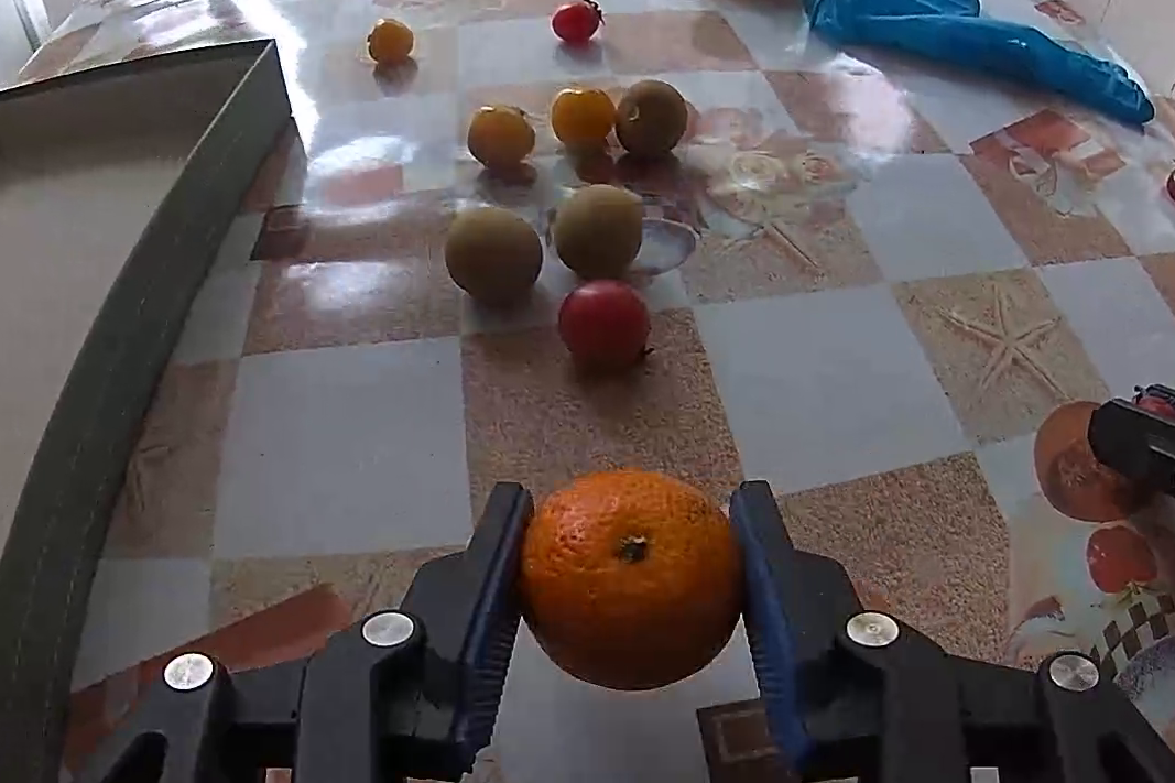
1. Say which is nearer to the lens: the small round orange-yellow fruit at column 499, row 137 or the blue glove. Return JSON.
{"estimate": "small round orange-yellow fruit"}
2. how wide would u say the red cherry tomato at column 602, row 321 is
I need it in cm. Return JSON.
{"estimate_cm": 2.3}
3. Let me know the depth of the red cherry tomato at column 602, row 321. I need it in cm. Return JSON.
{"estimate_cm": 16.7}
